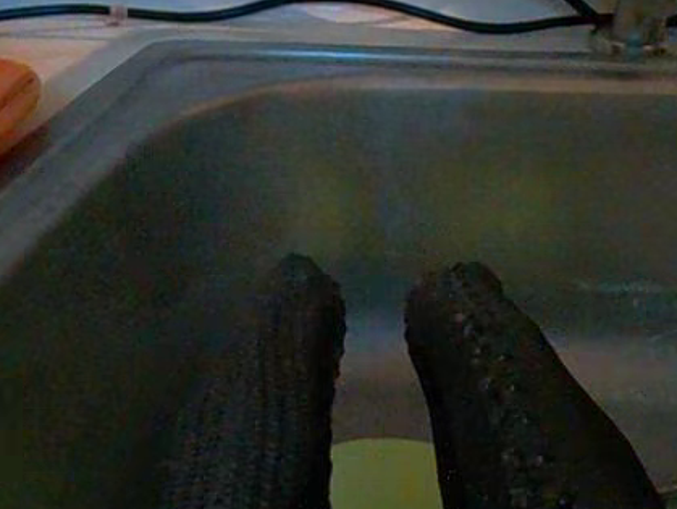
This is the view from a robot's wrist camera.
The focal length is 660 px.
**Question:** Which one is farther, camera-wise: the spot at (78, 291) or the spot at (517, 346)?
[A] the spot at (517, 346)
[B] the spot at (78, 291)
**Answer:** B

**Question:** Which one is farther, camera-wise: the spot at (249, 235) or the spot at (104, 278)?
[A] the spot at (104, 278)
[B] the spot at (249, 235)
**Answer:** B

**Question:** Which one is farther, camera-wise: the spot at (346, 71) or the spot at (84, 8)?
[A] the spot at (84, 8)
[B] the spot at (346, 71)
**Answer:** A

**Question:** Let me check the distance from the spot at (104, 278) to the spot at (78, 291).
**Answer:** 0.6 inches.

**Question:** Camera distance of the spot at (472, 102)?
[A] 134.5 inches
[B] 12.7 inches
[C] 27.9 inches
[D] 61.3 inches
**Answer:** B

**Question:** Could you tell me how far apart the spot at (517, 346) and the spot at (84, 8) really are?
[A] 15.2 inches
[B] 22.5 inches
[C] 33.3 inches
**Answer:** A

